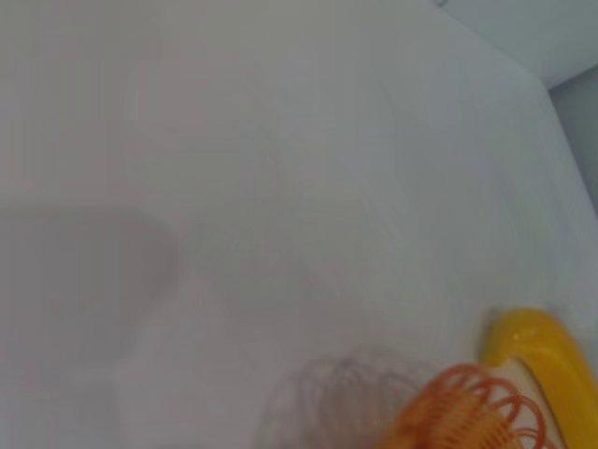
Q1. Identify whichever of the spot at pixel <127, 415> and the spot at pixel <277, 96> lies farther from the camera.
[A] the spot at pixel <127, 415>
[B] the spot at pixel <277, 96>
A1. B

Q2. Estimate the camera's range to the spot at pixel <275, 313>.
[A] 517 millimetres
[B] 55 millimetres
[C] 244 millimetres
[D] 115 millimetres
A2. C

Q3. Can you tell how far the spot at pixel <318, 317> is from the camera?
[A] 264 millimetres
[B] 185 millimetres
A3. A

